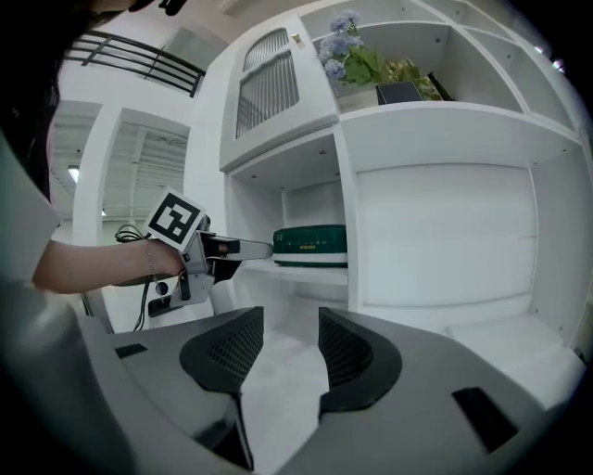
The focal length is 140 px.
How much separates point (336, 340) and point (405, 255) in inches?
15.50

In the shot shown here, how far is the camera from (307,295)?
20.24 inches

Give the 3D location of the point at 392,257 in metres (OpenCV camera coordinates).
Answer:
(0.285, 0.057, 0.366)

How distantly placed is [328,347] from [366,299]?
15.59 inches

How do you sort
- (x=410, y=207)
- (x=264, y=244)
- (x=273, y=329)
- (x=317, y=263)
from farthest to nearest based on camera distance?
(x=273, y=329)
(x=410, y=207)
(x=317, y=263)
(x=264, y=244)

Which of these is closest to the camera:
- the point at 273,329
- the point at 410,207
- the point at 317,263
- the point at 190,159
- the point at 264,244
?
the point at 264,244

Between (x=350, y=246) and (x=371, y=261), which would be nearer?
(x=350, y=246)

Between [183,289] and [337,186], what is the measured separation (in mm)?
463

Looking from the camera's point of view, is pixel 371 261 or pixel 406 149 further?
pixel 371 261

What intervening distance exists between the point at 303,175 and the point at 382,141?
213 millimetres

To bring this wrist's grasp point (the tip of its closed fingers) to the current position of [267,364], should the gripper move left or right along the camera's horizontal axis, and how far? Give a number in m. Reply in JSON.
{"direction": "left", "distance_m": 0.067}

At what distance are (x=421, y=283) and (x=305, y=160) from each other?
0.467 metres

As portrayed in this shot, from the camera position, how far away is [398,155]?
270mm

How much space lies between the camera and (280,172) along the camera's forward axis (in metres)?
0.335

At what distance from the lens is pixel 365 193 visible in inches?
15.36

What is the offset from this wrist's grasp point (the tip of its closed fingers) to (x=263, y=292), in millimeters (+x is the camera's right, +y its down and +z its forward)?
(-90, 108, 289)

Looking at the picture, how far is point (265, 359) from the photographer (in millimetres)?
301

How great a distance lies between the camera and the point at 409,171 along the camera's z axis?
320 mm

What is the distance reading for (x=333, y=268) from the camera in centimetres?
25.2

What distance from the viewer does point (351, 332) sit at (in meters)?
0.069

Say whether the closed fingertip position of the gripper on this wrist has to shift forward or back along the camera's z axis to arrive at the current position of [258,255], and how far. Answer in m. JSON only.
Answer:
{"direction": "forward", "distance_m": 0.120}

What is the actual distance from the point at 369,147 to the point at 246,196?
1.057ft

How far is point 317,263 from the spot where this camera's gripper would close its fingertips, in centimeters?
16.5

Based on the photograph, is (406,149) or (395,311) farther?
(395,311)

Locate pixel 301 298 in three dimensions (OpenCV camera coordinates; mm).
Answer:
(21, 234, 522)

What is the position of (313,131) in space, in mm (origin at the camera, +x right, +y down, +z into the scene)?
(30, -184, 207)

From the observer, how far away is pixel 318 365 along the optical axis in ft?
0.873
